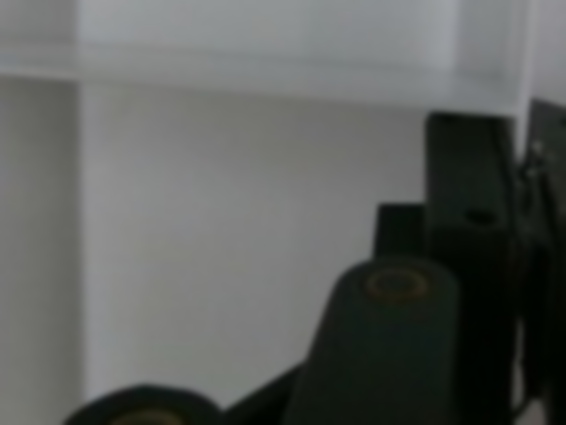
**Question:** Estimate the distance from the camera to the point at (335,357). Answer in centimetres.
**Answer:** 6.5

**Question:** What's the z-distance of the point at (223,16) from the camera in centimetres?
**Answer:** 13.9

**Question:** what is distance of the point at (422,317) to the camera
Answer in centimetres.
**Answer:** 6.8

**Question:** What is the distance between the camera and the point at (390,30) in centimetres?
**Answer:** 13.1

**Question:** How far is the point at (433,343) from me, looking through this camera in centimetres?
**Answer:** 6.5

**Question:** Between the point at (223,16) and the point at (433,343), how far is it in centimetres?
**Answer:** 8.9

